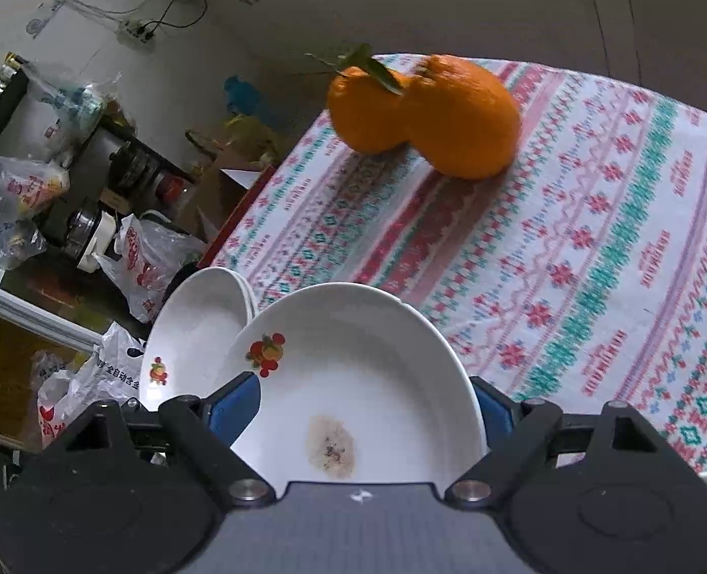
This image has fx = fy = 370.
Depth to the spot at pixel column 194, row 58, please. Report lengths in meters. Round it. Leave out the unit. 1.39
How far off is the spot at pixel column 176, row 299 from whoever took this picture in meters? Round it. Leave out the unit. 0.36
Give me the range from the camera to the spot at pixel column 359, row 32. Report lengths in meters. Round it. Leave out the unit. 1.07
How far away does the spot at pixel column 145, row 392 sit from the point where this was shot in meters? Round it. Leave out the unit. 0.34
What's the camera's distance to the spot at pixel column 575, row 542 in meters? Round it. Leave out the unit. 0.04
